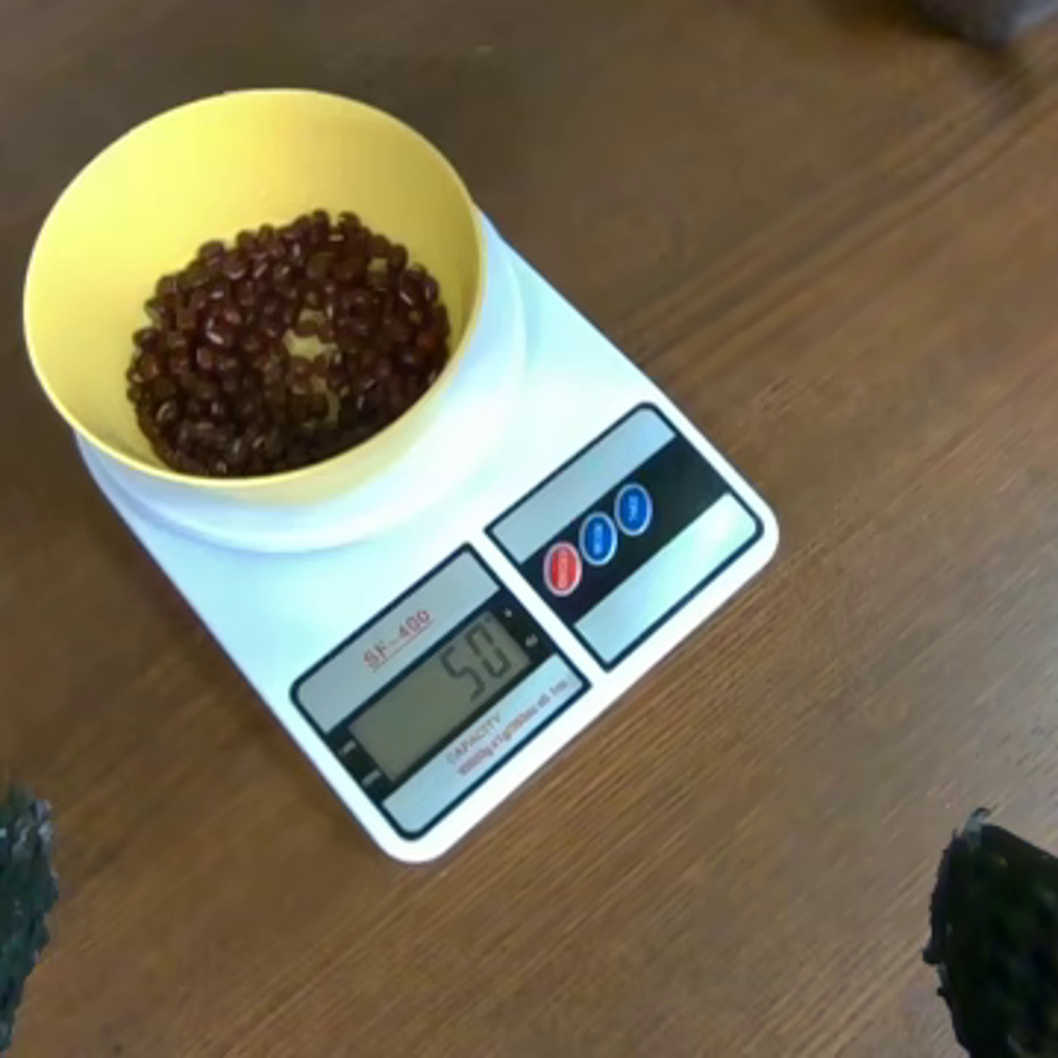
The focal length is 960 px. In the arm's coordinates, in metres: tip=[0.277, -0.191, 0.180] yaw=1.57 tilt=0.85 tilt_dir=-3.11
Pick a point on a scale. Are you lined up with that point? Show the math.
Scale: pixel (580, 545)
Where the gripper would land if it went straight down: (526, 904)
Gap right in the picture ≈ 0.017 m
Gap up in the picture ≈ 0.100 m
Picture right, in the arm's axes = (cos(yaw), sin(yaw)) = (cos(1.57), sin(1.57)) = (0.001, 1.000)
Picture up, in the arm's axes = (-sin(yaw), cos(yaw)) = (-1.000, 0.001)
Move = gap right × picture right + gap up × picture up = 0.017 × (0.001, 1.000) + 0.100 × (-1.000, 0.001) = (-0.100, 0.017) m
New position = tip + move = (0.277, -0.191) + (-0.100, 0.017) = (0.177, -0.174) m
Distance to move = √((-0.100)² + 0.017²) = 0.101 m
Lined up (within 0.02 m)? 0.101 ≥ 0.02, so no
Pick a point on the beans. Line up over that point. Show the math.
Beans: pixel (286, 330)
Where the gripper would land if it went straight down: (526, 904)
Gap right in the picture ≈ -0.070 m
Gap up in the picture ≈ 0.157 m
Picture right, in the arm's axes = (cos(yaw), sin(yaw)) = (cos(1.57), sin(1.57)) = (0.001, 1.000)
Picture up, in the arm's axes = (-sin(yaw), cos(yaw)) = (-1.000, 0.001)
Move = gap right × picture right + gap up × picture up = -0.070 × (0.001, 1.000) + 0.157 × (-1.000, 0.001) = (-0.157, -0.070) m
New position = tip + move = (0.277, -0.191) + (-0.157, -0.070) = (0.120, -0.261) m
Distance to move = √((-0.157)² + (-0.070)²) = 0.172 m
Lined up before moving (within 0.02 m)? 0.172 ≥ 0.02, so no
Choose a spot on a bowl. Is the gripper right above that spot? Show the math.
Bowl: pixel (274, 489)
Where the gripper would land if it went straight down: (526, 904)
Gap right in the picture ≈ -0.060 m
Gap up in the picture ≈ 0.093 m
Picture right, in the arm's axes = (cos(yaw), sin(yaw)) = (cos(1.57), sin(1.57)) = (0.001, 1.000)
Picture up, in the arm's axes = (-sin(yaw), cos(yaw)) = (-1.000, 0.001)
Move = gap right × picture right + gap up × picture up = -0.060 × (0.001, 1.000) + 0.093 × (-1.000, 0.001) = (-0.093, -0.060) m
New position = tip + move = (0.277, -0.191) + (-0.093, -0.060) = (0.184, -0.251) m
Distance to move = √((-0.093)² + (-0.060)²) = 0.111 m
Lined up (within 0.02 m)? 0.111 ≥ 0.02, so no
